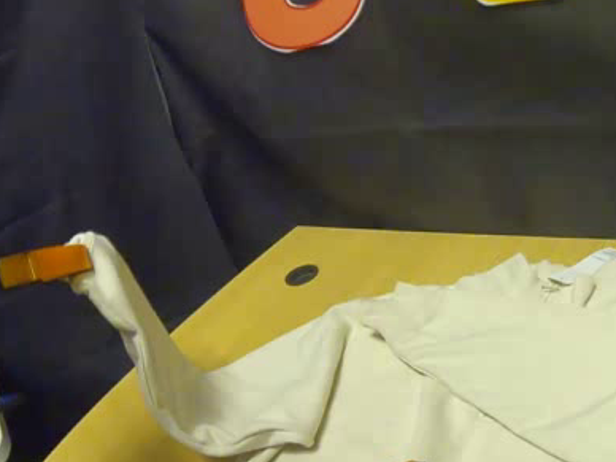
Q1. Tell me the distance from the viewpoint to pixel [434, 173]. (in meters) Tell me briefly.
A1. 0.724 m.

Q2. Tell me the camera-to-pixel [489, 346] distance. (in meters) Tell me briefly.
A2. Roughly 0.473 m.

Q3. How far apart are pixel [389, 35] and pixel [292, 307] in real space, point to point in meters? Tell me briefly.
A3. Estimated: 0.443 m.

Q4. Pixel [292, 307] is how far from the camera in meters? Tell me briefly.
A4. The camera is 0.735 m from pixel [292, 307].

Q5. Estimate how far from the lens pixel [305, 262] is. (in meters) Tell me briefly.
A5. Depth: 0.854 m.

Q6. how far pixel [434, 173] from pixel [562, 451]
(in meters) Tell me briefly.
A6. ~0.498 m

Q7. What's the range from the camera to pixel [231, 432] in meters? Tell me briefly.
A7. I'd estimate 0.479 m.

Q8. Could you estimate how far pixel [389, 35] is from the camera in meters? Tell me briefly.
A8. Somewhere near 0.642 m.

